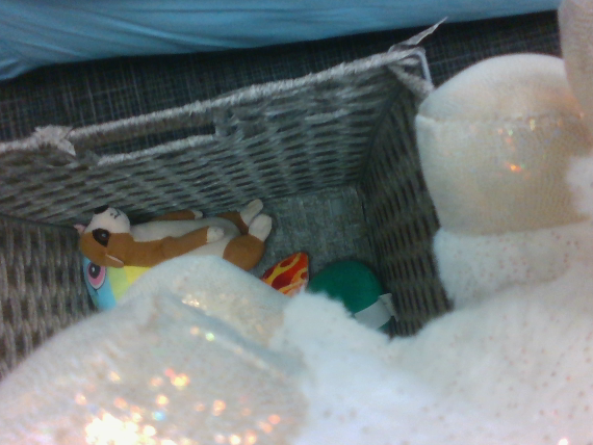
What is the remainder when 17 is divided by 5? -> The remainder is 2.
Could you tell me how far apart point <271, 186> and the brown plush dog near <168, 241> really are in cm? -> 10.7 cm
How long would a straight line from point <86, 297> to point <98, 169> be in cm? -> 21.8 cm
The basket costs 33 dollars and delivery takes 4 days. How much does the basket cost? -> 33 dollars
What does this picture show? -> It shows a woven basket with several soft toys inside, partly blocked by a white, sparkly, fuzzy item close to the camera.
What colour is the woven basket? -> Grey
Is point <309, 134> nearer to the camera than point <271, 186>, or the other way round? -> Point <309, 134>
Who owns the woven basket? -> The photo can't tell me that.
